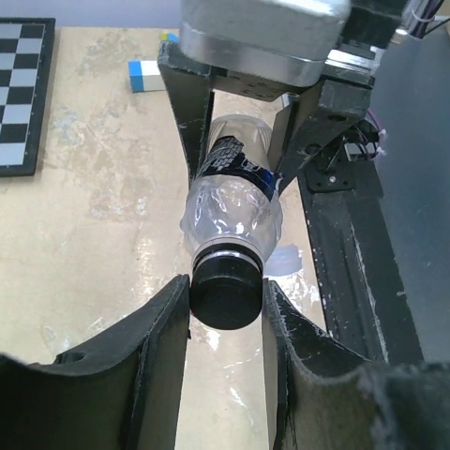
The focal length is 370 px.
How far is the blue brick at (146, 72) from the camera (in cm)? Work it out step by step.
Physical span ~ 4.6 cm
Edge pixels: (146, 60), (146, 91)
Span in the image = 91 - 60 = 31 px
Distance = focal length * physical span / span in the image = 370 * 4.6 / 31 = 54.9 cm
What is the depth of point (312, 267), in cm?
48.7
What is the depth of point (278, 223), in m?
0.19
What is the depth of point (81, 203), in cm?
49.2
